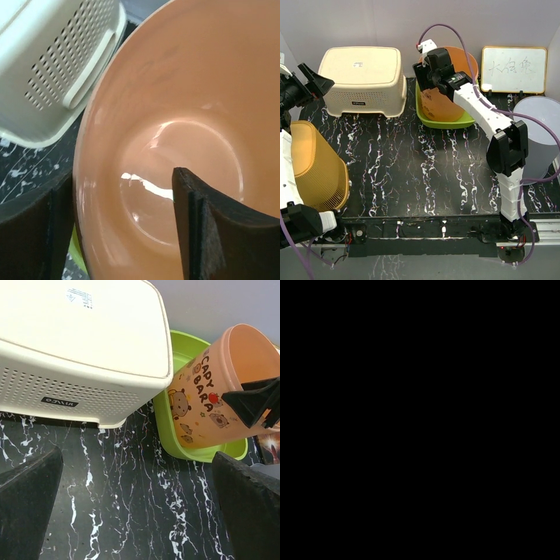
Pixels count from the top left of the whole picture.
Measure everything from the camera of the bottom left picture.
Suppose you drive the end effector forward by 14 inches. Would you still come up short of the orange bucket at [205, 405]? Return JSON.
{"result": false}
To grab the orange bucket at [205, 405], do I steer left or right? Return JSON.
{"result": "right"}
